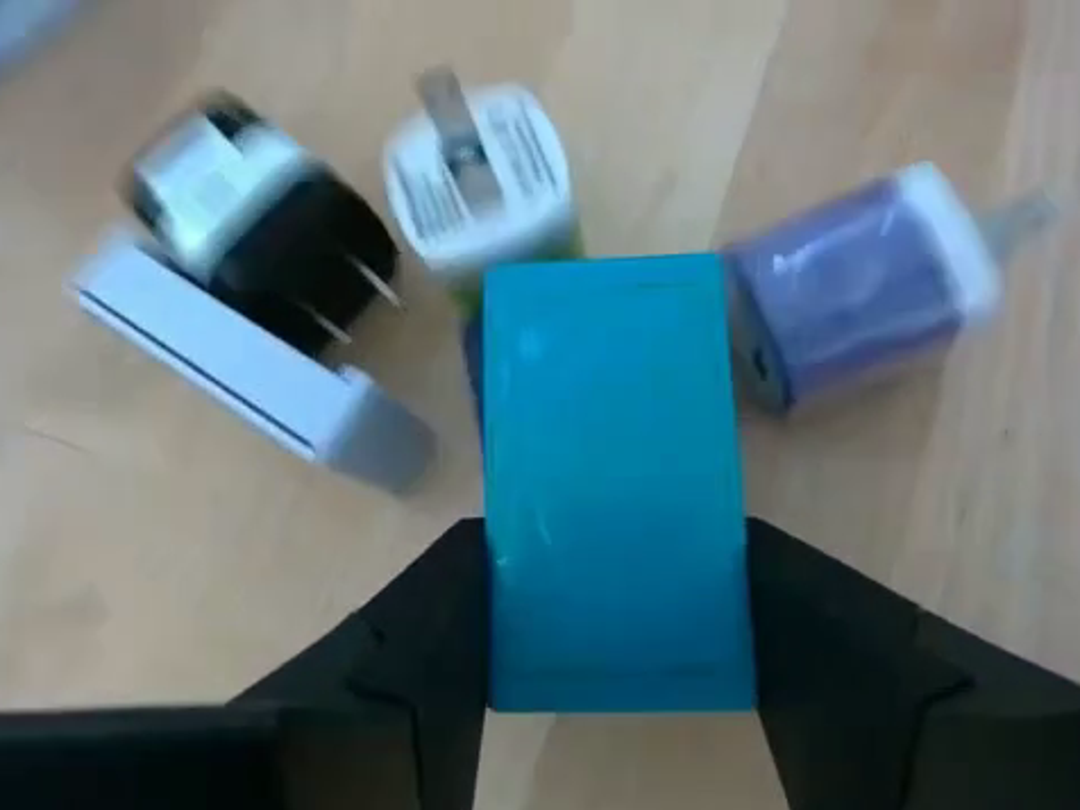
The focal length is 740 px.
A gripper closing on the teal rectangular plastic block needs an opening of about 0.04m.
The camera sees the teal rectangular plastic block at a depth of 0.10m.
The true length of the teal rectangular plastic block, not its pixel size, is 0.06m.
